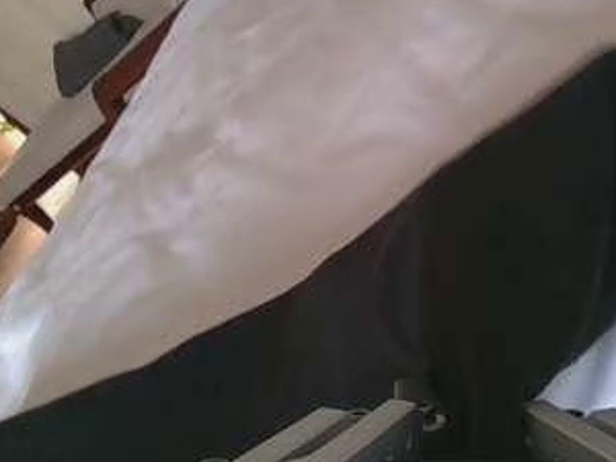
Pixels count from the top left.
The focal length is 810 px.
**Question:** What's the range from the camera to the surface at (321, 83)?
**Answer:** Approx. 58.1 cm.

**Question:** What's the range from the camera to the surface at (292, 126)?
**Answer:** Approx. 57.6 cm.

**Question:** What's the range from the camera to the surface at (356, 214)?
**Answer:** Approx. 45.0 cm.

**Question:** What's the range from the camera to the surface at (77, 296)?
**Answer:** Approx. 65.7 cm.

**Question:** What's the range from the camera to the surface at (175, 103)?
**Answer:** Approx. 86.1 cm.

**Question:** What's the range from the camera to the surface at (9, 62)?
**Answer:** Approx. 437.3 cm.

